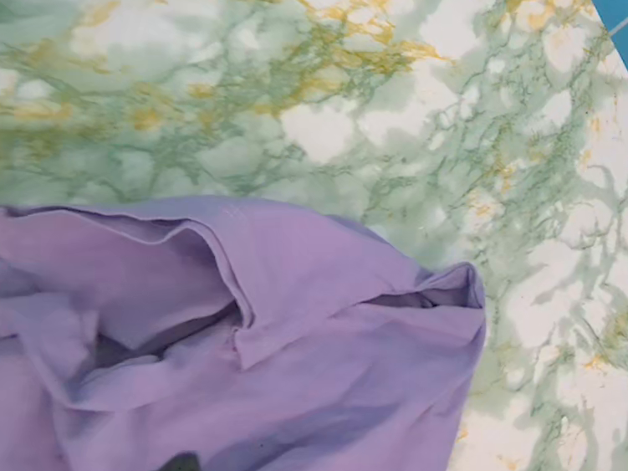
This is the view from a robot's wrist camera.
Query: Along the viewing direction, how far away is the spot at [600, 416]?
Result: About 40.1 cm.
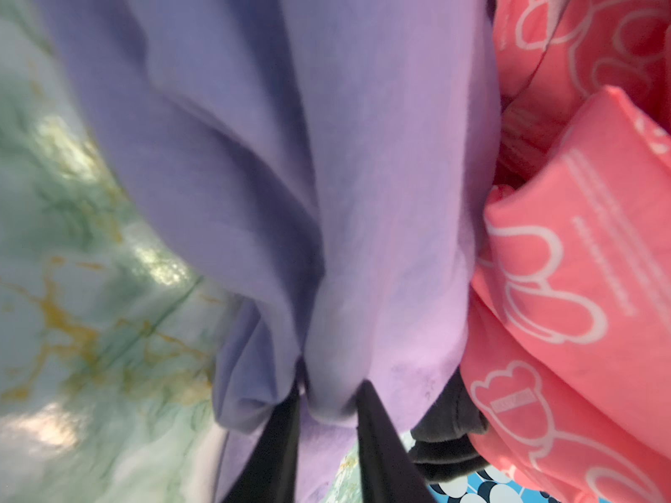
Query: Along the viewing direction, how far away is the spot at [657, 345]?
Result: About 6.8 cm.
